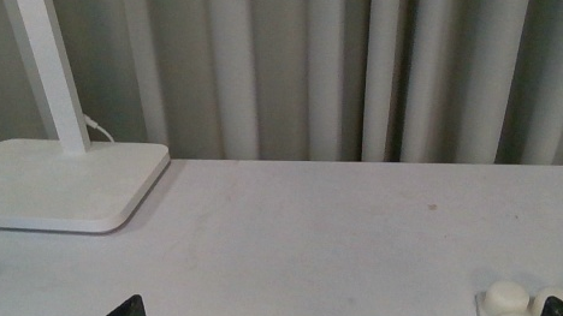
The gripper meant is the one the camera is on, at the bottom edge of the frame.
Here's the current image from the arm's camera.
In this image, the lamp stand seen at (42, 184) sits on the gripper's left.
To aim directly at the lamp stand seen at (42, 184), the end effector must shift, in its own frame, down.
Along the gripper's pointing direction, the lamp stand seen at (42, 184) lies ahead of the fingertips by 33.3 cm.
